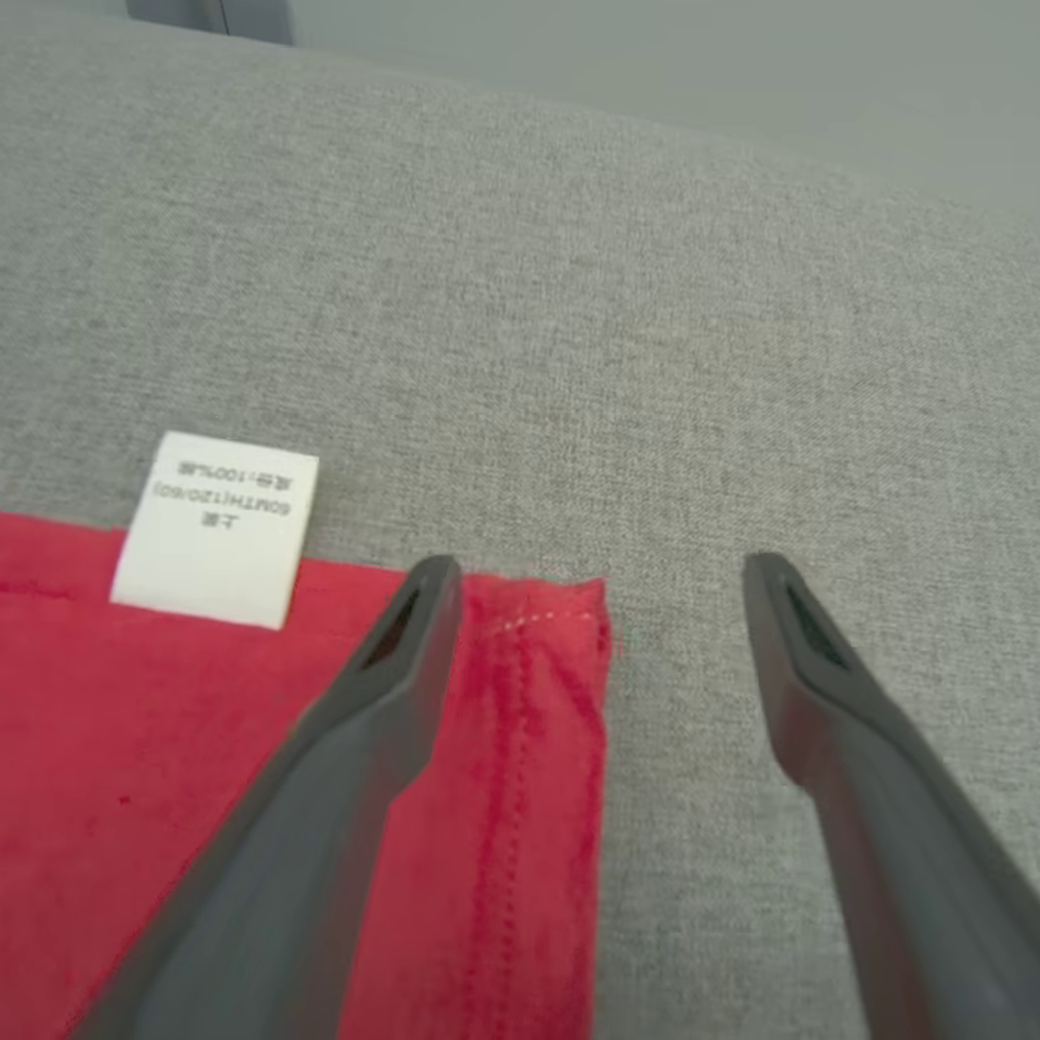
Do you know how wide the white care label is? ~28 mm
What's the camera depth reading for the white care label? ~122 mm
